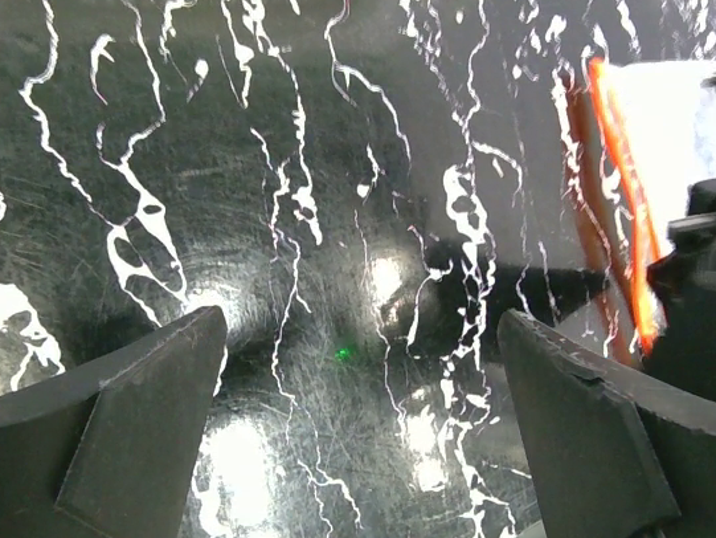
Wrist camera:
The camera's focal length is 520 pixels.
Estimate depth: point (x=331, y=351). Approx. 23.8 centimetres.
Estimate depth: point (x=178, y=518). Approx. 11.9 centimetres.
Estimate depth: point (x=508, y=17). Approx. 31.0 centimetres.
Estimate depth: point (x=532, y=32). Approx. 31.9 centimetres.
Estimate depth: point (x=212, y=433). Approx. 21.1 centimetres.
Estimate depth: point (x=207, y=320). Approx. 13.3 centimetres.
